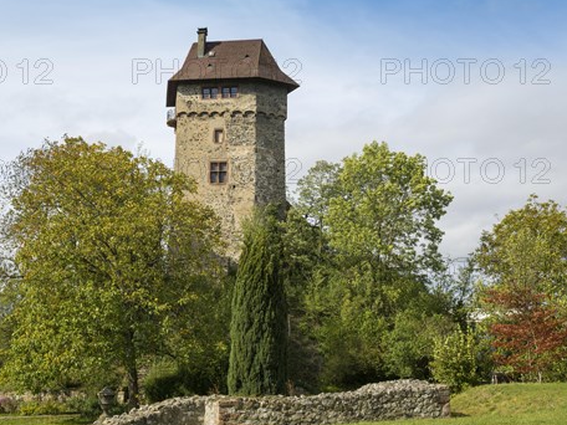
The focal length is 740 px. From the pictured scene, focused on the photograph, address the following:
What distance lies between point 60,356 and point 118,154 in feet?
30.2

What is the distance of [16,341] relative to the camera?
27462 mm

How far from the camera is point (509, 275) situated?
37.7 meters

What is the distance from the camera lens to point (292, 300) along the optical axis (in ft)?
134

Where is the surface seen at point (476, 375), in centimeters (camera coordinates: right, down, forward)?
(739, 626, 2859)

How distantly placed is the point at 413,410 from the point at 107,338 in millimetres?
11785

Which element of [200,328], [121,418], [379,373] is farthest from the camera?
[379,373]

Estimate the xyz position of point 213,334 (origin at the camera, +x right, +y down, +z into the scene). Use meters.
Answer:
(-2.83, 4.93, 29.60)

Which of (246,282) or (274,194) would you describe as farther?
(274,194)

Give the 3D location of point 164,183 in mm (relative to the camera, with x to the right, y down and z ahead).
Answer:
(-5081, -1251, 31340)

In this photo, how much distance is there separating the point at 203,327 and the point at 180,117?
1940 cm

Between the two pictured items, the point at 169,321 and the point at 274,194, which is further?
the point at 274,194

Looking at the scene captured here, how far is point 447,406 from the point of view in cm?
2193

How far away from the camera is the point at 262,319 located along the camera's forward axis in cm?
2505

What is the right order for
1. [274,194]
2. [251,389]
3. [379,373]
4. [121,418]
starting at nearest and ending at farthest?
[121,418], [251,389], [379,373], [274,194]

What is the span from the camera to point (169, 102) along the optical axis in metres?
48.0

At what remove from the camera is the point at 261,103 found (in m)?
44.9

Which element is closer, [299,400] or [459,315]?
[299,400]

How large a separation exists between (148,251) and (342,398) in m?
11.6

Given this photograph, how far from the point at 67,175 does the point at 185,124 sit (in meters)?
14.6

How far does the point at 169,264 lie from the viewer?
30450mm

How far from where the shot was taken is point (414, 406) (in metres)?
21.7

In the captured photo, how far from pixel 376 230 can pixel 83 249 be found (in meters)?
15.4
